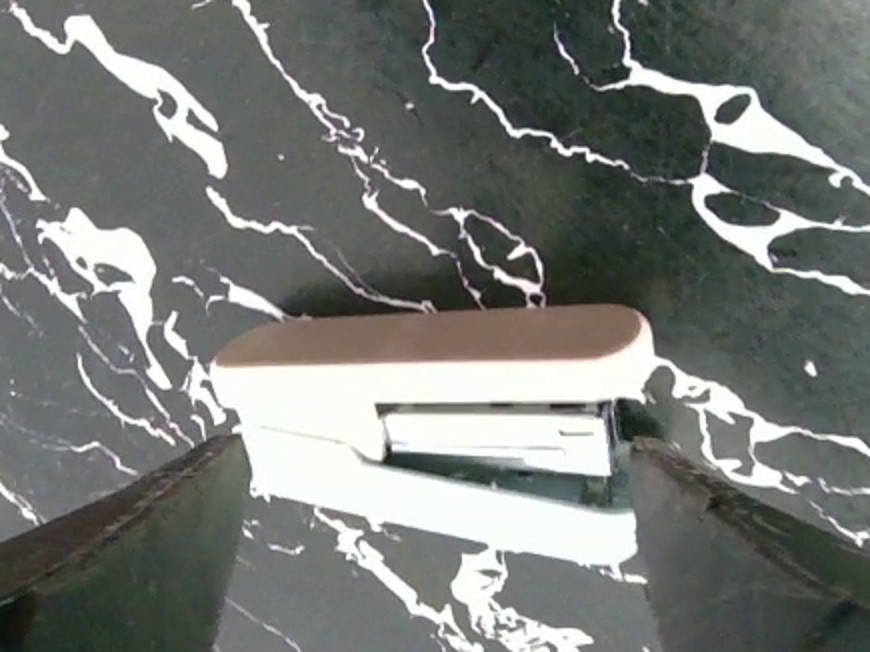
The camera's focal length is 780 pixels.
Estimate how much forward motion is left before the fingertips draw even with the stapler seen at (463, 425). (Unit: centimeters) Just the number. 1.7
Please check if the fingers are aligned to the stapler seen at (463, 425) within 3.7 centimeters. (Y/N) Y
